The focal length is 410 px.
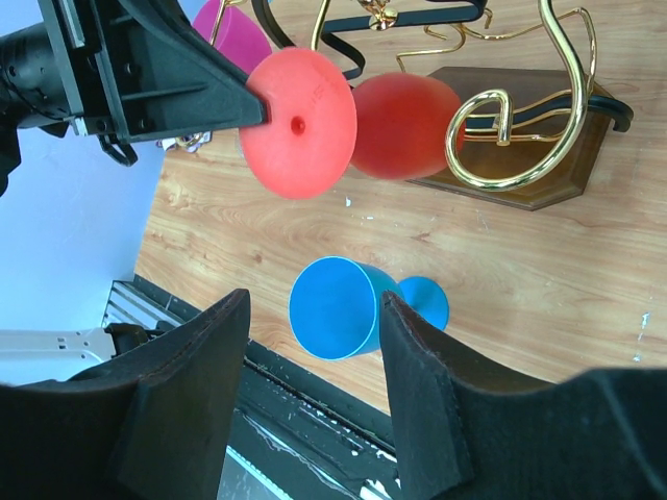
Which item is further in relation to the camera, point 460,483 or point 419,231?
point 419,231

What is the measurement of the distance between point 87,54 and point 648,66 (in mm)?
441

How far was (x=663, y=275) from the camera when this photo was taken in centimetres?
32.9

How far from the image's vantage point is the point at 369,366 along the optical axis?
1.560ft

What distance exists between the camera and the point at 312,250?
0.555 meters

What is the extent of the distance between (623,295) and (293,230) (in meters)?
0.391

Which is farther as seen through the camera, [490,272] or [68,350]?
[68,350]

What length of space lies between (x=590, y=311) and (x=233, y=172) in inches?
21.27

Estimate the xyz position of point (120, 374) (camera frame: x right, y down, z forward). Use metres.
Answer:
(-0.038, 0.023, 0.073)

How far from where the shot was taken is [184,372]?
82mm

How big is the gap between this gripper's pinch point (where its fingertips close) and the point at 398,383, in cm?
5.0

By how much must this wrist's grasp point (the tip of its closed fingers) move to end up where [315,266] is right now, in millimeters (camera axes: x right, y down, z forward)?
(-6, -4, 187)

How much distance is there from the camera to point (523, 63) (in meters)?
0.422

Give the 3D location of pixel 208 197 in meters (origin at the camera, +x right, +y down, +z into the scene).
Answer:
(-0.213, -0.088, 0.711)

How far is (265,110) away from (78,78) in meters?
0.103

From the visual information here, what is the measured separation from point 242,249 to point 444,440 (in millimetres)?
593

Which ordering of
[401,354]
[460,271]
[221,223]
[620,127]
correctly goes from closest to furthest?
[401,354] → [620,127] → [460,271] → [221,223]

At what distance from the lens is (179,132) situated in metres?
0.227

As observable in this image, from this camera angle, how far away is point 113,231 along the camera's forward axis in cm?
84.0

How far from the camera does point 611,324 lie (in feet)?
1.131

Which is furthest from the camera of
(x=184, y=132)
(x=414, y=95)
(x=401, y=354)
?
(x=414, y=95)

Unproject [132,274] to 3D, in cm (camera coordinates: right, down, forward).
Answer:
(-43.3, 6.0, 88.3)

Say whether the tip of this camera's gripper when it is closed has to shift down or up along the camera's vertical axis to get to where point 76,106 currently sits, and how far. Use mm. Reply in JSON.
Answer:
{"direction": "up", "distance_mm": 96}

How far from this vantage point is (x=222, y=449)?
4.42 inches

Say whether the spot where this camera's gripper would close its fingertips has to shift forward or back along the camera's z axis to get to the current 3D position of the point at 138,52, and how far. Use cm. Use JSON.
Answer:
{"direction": "forward", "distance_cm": 7.3}

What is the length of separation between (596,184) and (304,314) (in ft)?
0.949

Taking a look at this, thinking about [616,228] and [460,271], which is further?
[460,271]
